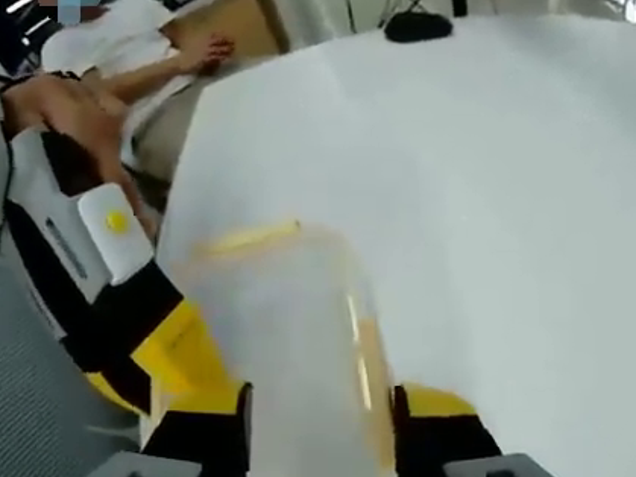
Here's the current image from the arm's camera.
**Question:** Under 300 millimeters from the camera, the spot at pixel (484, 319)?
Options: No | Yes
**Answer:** Yes

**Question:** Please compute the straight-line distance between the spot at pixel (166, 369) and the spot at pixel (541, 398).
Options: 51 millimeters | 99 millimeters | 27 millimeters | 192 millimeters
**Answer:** 192 millimeters

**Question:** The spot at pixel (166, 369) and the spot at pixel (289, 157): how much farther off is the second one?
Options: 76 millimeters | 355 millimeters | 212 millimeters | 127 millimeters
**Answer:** 212 millimeters

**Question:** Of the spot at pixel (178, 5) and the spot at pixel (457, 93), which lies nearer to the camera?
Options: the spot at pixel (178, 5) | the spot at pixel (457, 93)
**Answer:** the spot at pixel (457, 93)

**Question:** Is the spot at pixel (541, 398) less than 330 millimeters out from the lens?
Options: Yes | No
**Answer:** Yes

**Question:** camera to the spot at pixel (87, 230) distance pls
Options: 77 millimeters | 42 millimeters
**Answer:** 77 millimeters

